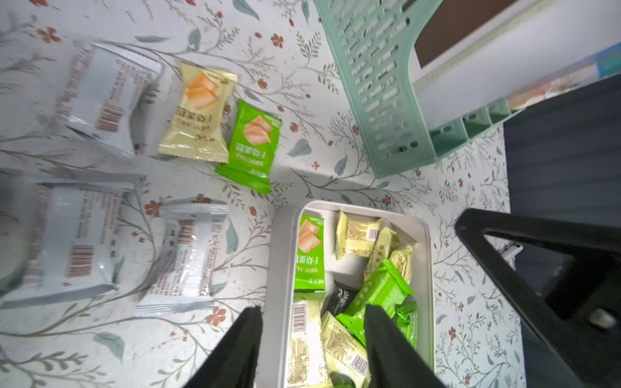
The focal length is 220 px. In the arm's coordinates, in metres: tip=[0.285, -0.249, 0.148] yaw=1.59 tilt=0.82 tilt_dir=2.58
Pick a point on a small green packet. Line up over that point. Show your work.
Small green packet: at (309, 263)
Spot straight below the gripper: (239, 274)
Error right in the picture ≈ 0.060 m
Error up in the picture ≈ 0.009 m
Picture right, in the arm's axes = (cos(yaw), sin(yaw)) = (cos(1.59), sin(1.59)) = (-0.019, 1.000)
Picture up, in the arm's axes = (-sin(yaw), cos(yaw)) = (-1.000, -0.019)
Move = error right · picture right + error up · picture up = 0.060 · (-0.019, 1.000) + 0.009 · (-1.000, -0.019) = (-0.010, 0.060) m
Target = tip + move = (0.285, -0.249) + (-0.010, 0.060) = (0.275, -0.189) m
Distance to move = √((-0.010)² + 0.060²) = 0.061 m
Lined up to begin with (within 0.02 m)? 0.061 ≥ 0.02, so no
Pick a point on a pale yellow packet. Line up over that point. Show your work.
Pale yellow packet: at (192, 139)
Spot straight below the gripper: (239, 274)
Error right in the picture ≈ -0.050 m
Error up in the picture ≈ 0.110 m
Picture right, in the arm's axes = (cos(yaw), sin(yaw)) = (cos(1.59), sin(1.59)) = (-0.019, 1.000)
Picture up, in the arm's axes = (-sin(yaw), cos(yaw)) = (-1.000, -0.019)
Move = error right · picture right + error up · picture up = -0.050 · (-0.019, 1.000) + 0.110 · (-1.000, -0.019) = (-0.109, -0.052) m
Target = tip + move = (0.285, -0.249) + (-0.109, -0.052) = (0.176, -0.301) m
Distance to move = √((-0.109)² + (-0.052)²) = 0.121 m
Lined up to begin with (within 0.02 m)? 0.121 ≥ 0.02, so no
